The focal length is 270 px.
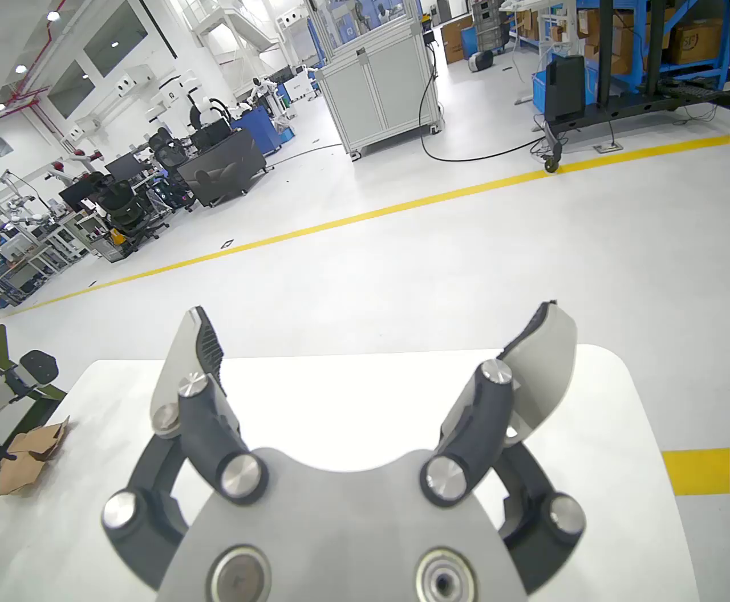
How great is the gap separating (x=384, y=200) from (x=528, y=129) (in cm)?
121.4

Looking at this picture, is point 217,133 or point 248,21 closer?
point 217,133

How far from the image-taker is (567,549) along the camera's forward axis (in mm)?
52

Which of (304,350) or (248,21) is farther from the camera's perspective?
(248,21)

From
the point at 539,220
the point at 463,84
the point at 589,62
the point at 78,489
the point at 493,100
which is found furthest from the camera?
the point at 463,84

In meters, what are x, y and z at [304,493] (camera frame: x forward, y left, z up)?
(0.054, 0.010, -0.041)

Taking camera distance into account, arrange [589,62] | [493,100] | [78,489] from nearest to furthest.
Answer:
[78,489]
[589,62]
[493,100]

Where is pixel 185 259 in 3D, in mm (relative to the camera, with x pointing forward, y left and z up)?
(2564, 1591, 306)

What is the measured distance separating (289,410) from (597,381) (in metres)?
0.335

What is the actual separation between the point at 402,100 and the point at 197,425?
2690mm

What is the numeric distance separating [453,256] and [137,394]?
1256 mm

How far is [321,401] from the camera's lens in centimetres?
33.4

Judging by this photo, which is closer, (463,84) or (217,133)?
(217,133)

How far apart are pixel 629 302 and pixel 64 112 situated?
976.3 cm

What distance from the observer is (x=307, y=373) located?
0.373 m

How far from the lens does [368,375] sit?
333mm

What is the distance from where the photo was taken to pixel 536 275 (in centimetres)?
103.5

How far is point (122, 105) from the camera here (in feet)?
17.623

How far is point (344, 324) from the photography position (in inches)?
50.07

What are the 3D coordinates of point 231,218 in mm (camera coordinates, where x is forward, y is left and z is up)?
(2914, 1299, 789)

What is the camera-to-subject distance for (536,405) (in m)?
0.079

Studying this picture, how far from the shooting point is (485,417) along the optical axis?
68 millimetres

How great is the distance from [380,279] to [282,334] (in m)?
0.577
